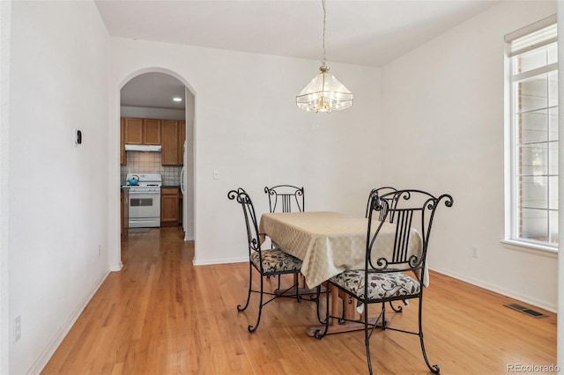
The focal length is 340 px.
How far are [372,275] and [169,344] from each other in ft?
4.32

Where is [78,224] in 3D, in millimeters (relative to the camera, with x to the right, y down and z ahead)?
(-1573, 290, 2611)

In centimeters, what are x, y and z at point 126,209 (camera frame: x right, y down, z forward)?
(-294, 42, 638)

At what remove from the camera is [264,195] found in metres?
4.48

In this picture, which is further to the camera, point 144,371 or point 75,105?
point 75,105

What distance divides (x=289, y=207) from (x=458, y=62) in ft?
8.06

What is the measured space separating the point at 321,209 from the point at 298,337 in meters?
2.65

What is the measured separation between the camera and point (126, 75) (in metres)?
3.96

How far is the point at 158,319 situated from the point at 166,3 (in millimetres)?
2775

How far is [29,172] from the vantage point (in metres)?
1.70

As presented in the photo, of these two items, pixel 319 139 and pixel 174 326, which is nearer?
pixel 174 326

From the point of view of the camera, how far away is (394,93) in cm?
473

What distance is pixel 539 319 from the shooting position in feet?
8.32

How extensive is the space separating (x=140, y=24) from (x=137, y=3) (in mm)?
446

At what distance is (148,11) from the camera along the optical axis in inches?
129

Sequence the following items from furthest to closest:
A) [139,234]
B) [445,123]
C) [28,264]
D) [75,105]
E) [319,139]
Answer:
[139,234] → [319,139] → [445,123] → [75,105] → [28,264]

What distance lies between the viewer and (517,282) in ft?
9.85

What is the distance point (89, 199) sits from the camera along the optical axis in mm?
2949

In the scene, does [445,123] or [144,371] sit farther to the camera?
[445,123]

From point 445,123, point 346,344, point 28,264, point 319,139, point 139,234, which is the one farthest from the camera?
point 139,234

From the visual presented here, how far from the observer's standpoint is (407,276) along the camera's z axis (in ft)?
6.62

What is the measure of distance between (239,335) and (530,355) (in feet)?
5.82

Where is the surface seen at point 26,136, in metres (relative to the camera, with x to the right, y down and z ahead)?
(-1.25, -0.25, 1.66)
